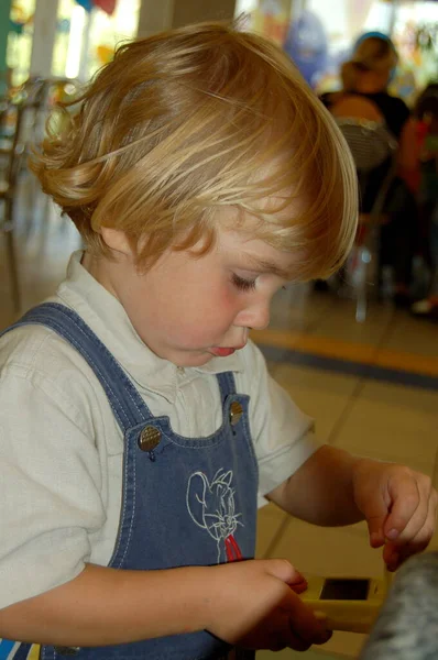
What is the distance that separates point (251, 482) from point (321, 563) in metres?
0.73

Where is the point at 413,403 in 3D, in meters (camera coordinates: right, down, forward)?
(0.61, 0.23, 2.71)

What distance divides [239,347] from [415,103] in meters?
4.21

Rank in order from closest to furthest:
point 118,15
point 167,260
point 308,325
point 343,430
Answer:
point 167,260 → point 343,430 → point 308,325 → point 118,15

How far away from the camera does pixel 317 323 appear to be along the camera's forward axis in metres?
3.76

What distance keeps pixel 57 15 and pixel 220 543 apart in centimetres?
762

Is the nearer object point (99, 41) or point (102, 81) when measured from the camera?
point (102, 81)

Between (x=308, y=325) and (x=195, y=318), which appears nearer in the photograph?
(x=195, y=318)

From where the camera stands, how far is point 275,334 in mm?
3367

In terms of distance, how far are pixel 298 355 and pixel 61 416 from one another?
2.40m

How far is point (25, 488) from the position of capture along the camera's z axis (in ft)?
2.20

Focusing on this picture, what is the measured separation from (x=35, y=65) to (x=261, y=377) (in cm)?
724

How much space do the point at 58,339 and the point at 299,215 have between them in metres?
0.24

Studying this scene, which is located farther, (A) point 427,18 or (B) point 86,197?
(A) point 427,18

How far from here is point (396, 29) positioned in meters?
8.24

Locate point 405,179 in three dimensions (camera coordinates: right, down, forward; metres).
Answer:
(1.00, -0.80, 4.64)

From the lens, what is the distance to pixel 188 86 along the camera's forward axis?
770mm

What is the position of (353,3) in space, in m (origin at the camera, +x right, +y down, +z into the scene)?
(1.31, -3.18, 8.45)

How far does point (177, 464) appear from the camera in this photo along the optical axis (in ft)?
2.68

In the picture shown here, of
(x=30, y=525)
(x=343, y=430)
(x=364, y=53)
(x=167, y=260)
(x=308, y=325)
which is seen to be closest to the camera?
(x=30, y=525)

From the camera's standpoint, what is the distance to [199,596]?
2.31 feet

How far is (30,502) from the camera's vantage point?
67cm

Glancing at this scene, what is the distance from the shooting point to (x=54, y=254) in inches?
185
